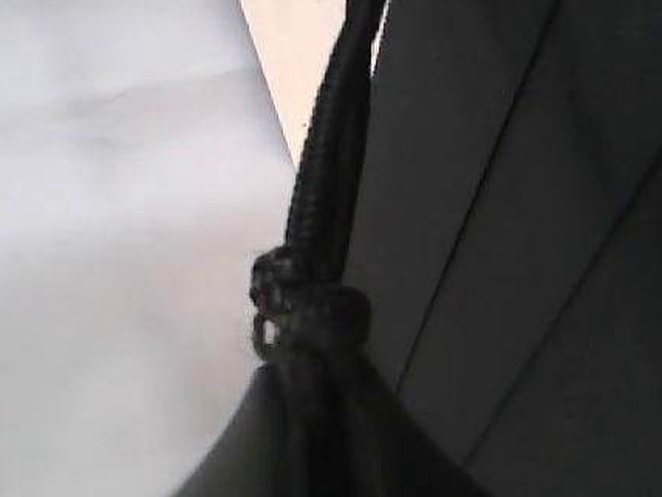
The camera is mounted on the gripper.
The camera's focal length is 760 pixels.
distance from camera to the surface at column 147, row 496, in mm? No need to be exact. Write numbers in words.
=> Three hundred eighty-three millimetres
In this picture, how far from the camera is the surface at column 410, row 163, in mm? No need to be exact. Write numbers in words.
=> Two hundred nineteen millimetres
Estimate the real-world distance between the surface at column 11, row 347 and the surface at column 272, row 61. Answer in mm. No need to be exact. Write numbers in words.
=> Two hundred six millimetres
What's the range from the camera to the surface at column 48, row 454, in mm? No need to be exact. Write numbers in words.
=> Three hundred sixty-eight millimetres
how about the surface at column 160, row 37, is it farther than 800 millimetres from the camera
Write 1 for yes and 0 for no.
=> 0
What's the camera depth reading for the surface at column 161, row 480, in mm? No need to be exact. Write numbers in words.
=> Three hundred eighty-eight millimetres
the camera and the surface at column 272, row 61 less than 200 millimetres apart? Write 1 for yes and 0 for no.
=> 0
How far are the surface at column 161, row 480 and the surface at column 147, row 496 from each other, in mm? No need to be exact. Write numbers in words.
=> Ten millimetres
